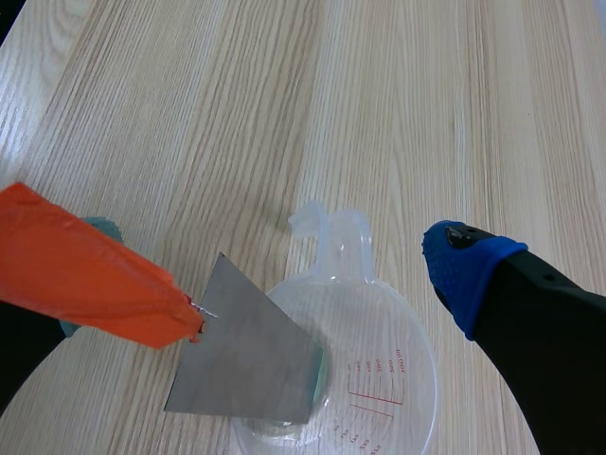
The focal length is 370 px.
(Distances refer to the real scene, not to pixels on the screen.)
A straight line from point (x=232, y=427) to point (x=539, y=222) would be 31 centimetres long.
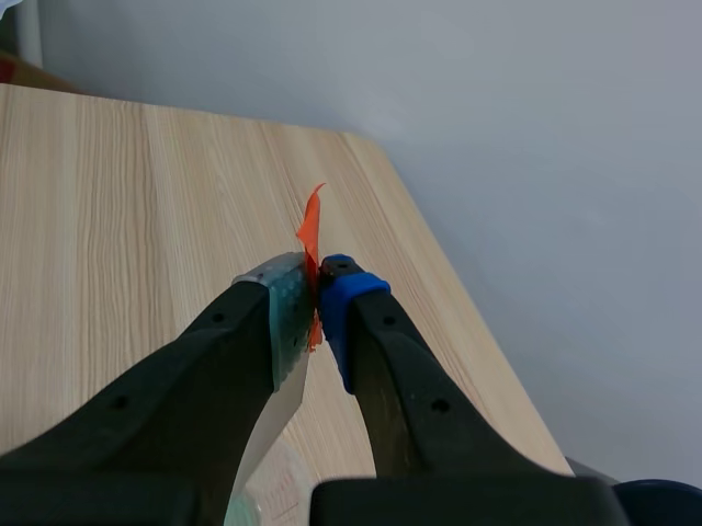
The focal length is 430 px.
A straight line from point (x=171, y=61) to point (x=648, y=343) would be 114 centimetres long.
